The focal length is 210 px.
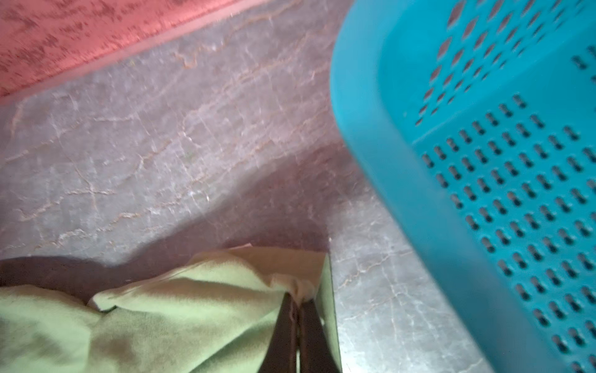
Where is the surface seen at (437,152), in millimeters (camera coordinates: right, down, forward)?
(99, -19, 145)

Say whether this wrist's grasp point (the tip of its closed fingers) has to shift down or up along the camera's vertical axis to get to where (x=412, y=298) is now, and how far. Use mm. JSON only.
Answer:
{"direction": "down", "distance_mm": 24}

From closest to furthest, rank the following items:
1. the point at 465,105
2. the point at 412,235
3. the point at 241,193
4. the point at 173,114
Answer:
the point at 412,235, the point at 465,105, the point at 241,193, the point at 173,114

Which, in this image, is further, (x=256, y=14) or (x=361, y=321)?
(x=256, y=14)

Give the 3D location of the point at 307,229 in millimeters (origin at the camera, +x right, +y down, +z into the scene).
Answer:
(10, 35, 164)

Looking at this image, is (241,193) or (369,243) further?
(241,193)

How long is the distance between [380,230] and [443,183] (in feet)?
0.172

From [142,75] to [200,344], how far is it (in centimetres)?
23.7

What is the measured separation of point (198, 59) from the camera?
0.198 metres

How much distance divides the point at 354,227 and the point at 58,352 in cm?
29.3

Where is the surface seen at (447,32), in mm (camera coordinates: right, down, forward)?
(54, -49, 73)

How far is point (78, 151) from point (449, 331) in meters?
0.372

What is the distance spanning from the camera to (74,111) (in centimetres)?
23.3

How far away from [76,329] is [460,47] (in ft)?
1.124

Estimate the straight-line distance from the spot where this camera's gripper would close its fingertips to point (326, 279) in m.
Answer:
0.066

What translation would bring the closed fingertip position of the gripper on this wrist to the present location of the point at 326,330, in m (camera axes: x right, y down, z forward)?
(0.023, 0.047, 0.053)

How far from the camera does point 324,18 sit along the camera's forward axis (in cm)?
17.1

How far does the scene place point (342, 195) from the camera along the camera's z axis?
16.0 cm

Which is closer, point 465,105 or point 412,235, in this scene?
point 412,235

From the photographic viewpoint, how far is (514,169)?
0.438ft

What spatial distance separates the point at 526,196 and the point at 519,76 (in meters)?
0.071

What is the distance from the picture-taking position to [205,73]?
0.195 meters

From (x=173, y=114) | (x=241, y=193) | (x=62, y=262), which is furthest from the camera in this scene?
(x=62, y=262)

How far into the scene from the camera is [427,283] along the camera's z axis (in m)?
0.143

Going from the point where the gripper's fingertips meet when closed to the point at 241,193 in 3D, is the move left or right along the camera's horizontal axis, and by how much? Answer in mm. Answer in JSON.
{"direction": "left", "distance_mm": 44}

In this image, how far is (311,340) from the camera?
2.57 inches

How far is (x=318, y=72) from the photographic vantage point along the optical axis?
0.558 ft
